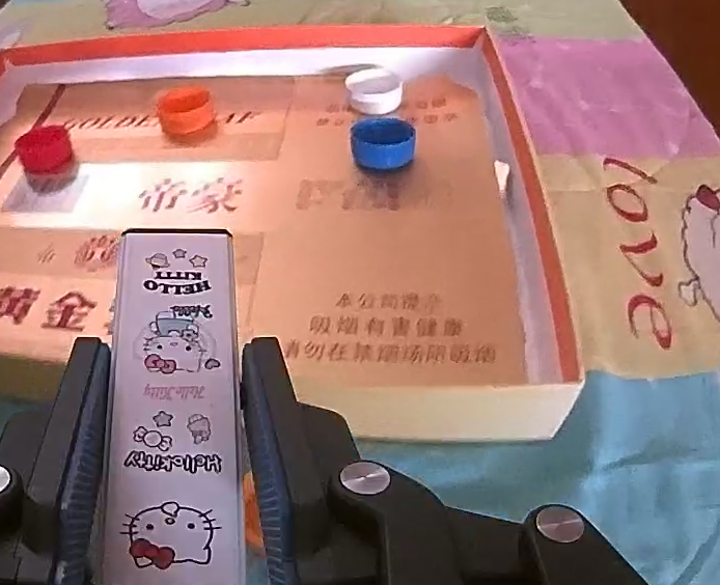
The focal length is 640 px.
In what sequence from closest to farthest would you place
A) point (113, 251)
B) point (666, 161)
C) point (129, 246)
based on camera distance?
point (129, 246) < point (113, 251) < point (666, 161)

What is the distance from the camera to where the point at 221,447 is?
11.1 centimetres

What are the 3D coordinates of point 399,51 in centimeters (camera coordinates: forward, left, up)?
(33.9, -2.6, 13.1)

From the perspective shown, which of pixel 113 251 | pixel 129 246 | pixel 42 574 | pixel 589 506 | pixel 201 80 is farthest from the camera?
pixel 201 80

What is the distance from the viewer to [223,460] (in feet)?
0.360

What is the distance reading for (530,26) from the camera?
408mm

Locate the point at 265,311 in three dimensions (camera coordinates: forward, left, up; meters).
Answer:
(0.240, 0.036, -0.007)

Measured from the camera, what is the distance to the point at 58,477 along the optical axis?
7.8 centimetres

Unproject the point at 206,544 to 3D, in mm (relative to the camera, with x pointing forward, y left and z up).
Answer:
(102, 23, -43)

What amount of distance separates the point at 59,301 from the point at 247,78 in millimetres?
180

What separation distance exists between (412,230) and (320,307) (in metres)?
0.054

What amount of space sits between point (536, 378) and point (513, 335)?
0.069 ft

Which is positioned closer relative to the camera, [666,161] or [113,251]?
[113,251]

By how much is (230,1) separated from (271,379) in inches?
16.22

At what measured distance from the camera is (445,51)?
0.338 meters

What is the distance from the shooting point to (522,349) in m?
0.231

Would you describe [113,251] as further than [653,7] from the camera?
No

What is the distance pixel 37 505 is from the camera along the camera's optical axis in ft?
0.241

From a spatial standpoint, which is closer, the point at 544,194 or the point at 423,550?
the point at 423,550

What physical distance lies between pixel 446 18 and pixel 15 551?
425mm

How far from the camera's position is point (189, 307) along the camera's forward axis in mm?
124

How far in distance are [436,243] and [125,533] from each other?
0.187 metres

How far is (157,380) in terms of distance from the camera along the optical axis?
11.4 cm
